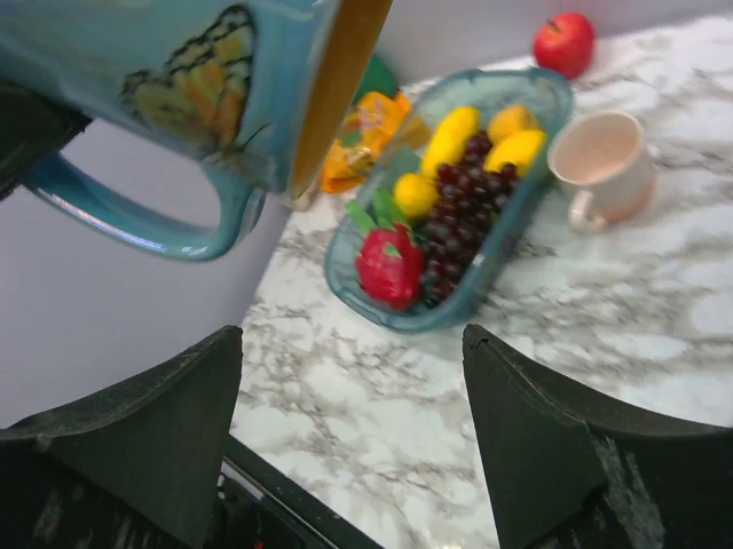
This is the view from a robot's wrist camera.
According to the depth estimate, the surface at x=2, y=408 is 63.9 centimetres from the camera.
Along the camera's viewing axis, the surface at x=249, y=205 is 12.9 centimetres out.
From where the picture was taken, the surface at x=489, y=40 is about 69.3 centimetres away.
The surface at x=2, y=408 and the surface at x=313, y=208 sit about 57.9 centimetres from each other.
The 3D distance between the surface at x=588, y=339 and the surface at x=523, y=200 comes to 15.9 centimetres.
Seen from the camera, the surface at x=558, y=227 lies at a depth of 53.5 centimetres.
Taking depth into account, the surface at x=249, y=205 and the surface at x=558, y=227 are 48.3 centimetres apart.
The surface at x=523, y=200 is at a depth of 48.4 centimetres.
